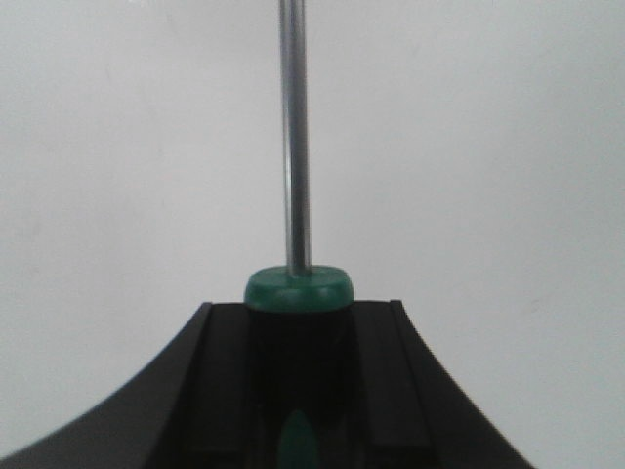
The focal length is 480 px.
How far does the camera sit from the spot at pixel <555, 426> in metres? A rough figure will do. Digits only.
Answer:
0.23
distance camera the spot at pixel <392, 244>
Answer in metres. A rough figure will do. Digits only.
Answer:
0.22
Camera distance of the spot at pixel <198, 55> in metres? A rough figure will do. Digits only.
Answer:
0.21
Does the camera see the spot at pixel <178, 409> from a shorter distance than the spot at pixel <272, 94>?
Answer:
yes
Estimate the distance between the camera and the spot at pixel <428, 207>. Answer in metres. A rough figure will do. Digits only.
Answer:
0.22
what depth is the spot at pixel <386, 65> at
Answer in metres. A rough figure will do. Digits only.
Answer:
0.22
